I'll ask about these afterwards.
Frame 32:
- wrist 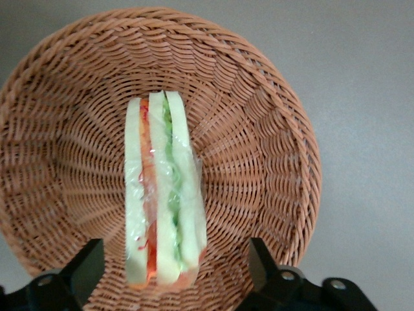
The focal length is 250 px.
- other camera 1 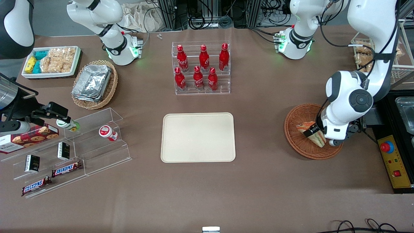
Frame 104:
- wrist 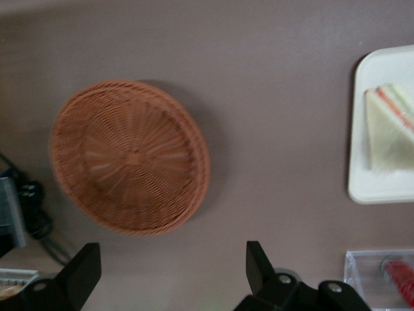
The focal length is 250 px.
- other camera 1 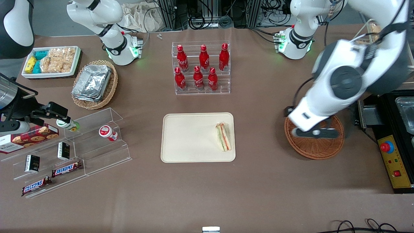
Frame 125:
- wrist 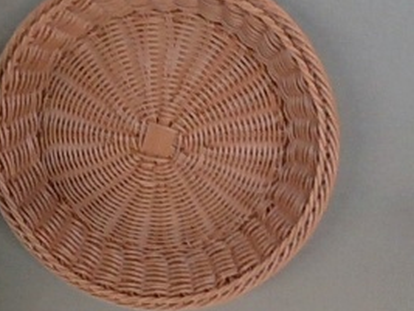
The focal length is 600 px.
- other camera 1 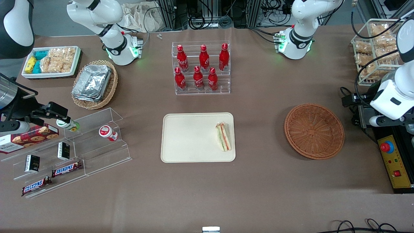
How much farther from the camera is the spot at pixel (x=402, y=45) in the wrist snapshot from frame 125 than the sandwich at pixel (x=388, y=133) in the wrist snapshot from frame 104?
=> 9.3 cm
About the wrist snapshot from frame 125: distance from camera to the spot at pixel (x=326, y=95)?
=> 47.7 cm
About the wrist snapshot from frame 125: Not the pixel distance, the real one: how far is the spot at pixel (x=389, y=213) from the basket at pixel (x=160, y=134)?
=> 22.2 cm
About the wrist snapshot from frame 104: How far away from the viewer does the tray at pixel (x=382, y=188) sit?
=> 46.2 cm
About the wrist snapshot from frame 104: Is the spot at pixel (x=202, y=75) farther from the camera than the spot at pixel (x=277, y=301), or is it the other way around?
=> the spot at pixel (x=202, y=75)
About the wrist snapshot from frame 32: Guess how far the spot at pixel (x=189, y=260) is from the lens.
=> 15.3 cm
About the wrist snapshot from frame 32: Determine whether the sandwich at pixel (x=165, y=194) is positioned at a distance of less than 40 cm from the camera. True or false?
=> true
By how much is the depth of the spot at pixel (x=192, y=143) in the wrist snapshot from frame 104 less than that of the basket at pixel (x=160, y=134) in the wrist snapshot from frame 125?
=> 9.9 cm
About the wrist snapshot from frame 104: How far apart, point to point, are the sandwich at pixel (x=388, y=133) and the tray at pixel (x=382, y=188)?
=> 10.4 cm
